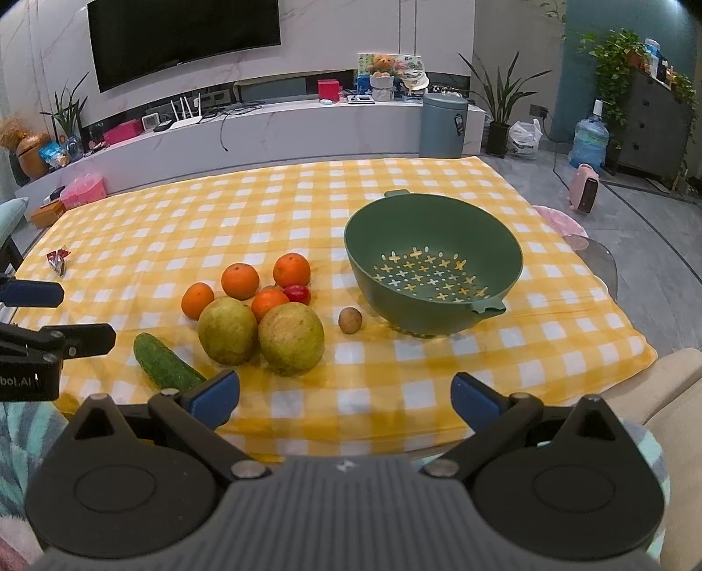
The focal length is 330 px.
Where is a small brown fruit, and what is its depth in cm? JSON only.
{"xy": [349, 318], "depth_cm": 34.4}
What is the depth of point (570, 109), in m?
1.801
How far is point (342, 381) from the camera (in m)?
0.313
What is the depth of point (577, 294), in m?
0.384
